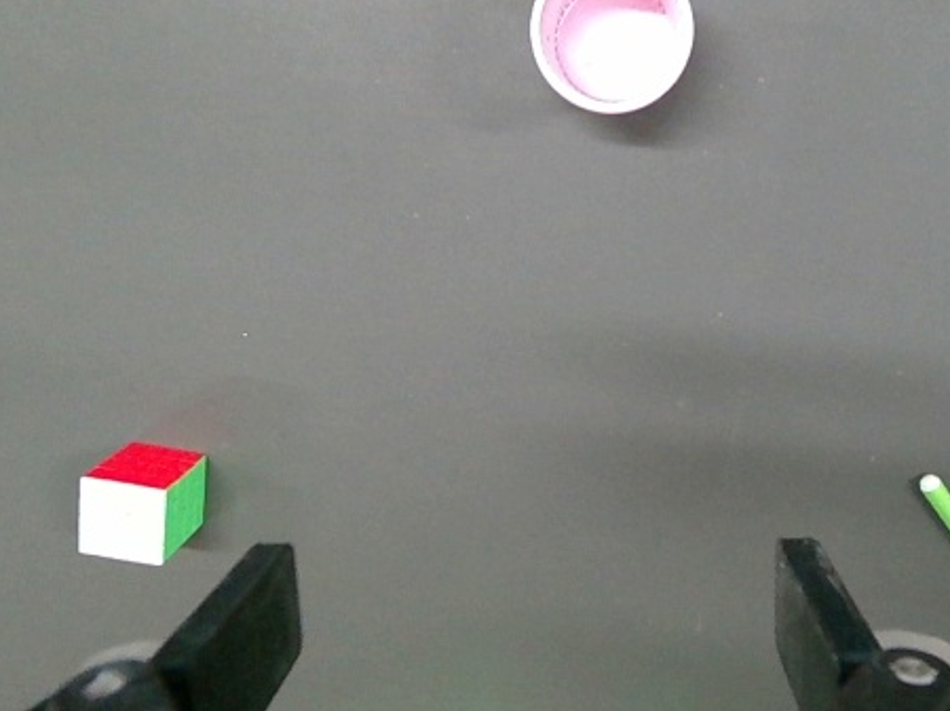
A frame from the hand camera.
If you want to line up with the pink cup at x=611, y=24, is it a left or a right move?
A) right B) left
=> A) right
Is moving up or moving down in the wrist cam view what aims the gripper at the pink cup at x=611, y=24?
A) down B) up
=> B) up
What's the approach-axis offset to the pink cup at x=611, y=24 from the fingertips?
A) 39.0 cm B) 77.9 cm C) 9.8 cm D) 19.5 cm
=> A) 39.0 cm
